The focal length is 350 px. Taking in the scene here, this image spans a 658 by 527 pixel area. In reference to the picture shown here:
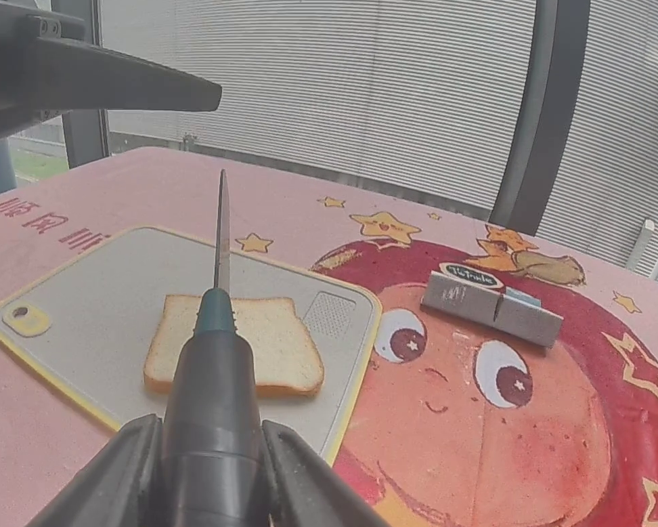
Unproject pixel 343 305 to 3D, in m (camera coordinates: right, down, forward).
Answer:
(0.012, 0.033, 0.284)

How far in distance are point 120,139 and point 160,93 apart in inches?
55.59

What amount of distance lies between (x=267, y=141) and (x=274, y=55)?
25.6cm

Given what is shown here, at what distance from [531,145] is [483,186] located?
22.1cm

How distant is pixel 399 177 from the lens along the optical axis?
3.142ft

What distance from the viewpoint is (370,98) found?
880 mm

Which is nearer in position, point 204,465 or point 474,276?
point 204,465

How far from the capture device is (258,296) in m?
0.27

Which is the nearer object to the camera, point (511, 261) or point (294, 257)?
point (294, 257)

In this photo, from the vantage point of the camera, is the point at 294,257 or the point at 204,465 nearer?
the point at 204,465

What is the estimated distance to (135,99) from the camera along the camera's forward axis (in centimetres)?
10.7

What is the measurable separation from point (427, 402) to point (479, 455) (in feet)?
0.15

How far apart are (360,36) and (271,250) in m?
0.74

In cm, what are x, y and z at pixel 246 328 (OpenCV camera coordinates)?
(-5.2, 4.2, 22.3)

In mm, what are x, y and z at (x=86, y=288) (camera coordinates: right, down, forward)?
(-188, 22, 233)

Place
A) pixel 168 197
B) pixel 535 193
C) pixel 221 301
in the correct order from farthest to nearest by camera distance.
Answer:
pixel 535 193 > pixel 168 197 > pixel 221 301

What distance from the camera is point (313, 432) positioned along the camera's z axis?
182mm

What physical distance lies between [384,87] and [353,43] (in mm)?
136

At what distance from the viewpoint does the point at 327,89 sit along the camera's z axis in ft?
2.95

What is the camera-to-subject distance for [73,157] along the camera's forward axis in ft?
3.56

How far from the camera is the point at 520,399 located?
0.776 ft

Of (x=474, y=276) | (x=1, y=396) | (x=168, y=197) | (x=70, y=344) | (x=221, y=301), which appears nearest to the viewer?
(x=221, y=301)

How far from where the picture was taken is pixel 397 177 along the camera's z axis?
3.142ft
